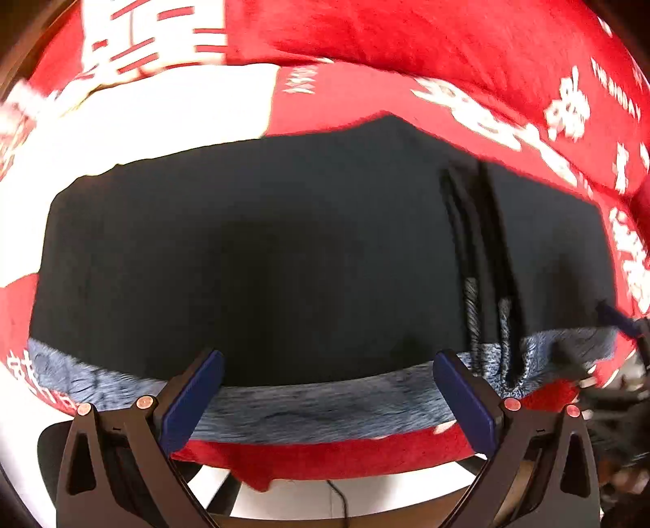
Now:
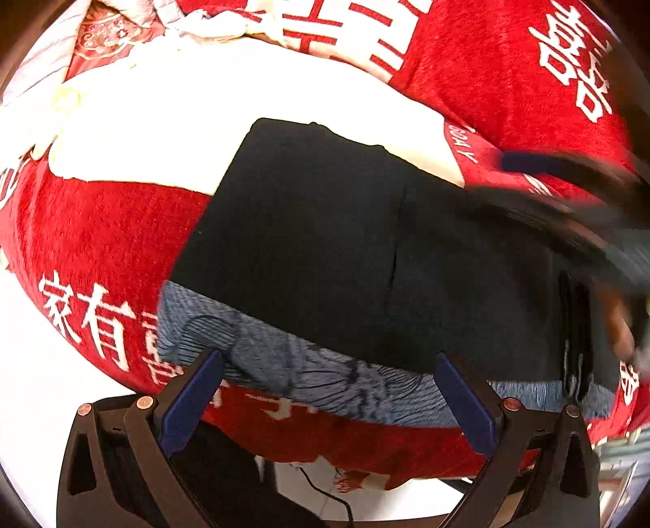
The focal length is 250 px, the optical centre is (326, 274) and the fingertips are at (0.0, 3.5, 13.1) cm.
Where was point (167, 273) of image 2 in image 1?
[28, 335]
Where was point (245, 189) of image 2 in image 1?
[56, 257]
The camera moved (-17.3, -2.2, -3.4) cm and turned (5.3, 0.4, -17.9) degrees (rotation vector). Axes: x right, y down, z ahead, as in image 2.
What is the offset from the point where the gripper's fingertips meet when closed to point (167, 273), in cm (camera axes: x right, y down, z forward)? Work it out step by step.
Match in image 1: (28, 335)
Lens distortion: too large to triangulate
Depth by eye: about 11.8 cm
Right of the camera: about -8.8 cm
Down from the camera: about 0.0 cm
From the fingertips = (right, down, depth) - fingertips = (-8.8, 0.0, 11.8) - (0.0, 3.5, 13.1) = (-8.8, -3.5, -1.3) cm
Would the fingertips close on that exact spot? no
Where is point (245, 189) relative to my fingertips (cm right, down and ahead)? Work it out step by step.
Match in image 1: (56, 257)
Lens distortion: too large to triangulate
Depth by eye: about 12.9 cm
Right of the camera: about -4.6 cm
Down from the camera: about -4.7 cm
From the fingertips = (right, down, depth) - fingertips = (-4.6, -4.7, 12.9) - (0.0, 3.5, 13.1) = (-4.6, -8.2, -0.2) cm
Would the fingertips close on that exact spot? no
